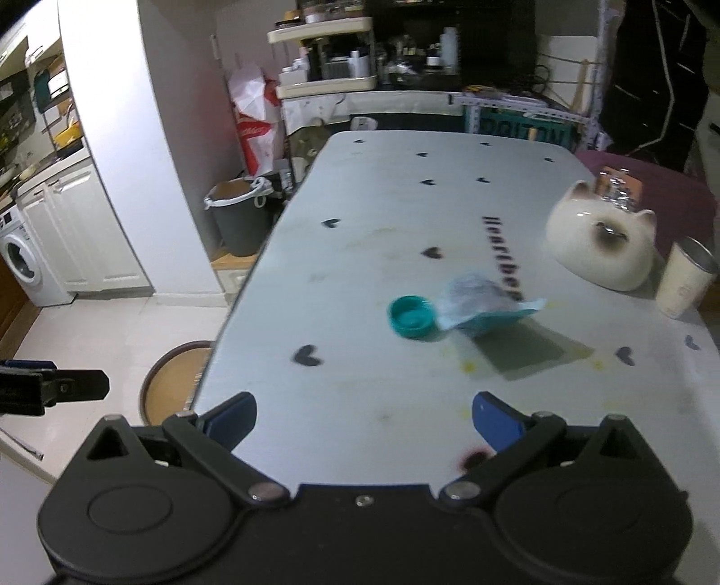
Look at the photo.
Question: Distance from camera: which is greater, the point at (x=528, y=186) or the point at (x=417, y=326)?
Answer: Probably the point at (x=528, y=186).

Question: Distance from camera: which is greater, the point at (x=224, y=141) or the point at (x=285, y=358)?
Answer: Probably the point at (x=224, y=141).

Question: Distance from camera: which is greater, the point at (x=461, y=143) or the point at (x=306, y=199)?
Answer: Probably the point at (x=461, y=143).

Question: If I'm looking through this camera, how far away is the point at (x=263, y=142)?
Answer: I'd say 44 inches.

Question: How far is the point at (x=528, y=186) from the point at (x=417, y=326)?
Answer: Just about 18 inches.

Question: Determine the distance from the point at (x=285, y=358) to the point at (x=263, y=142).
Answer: roughly 43 inches

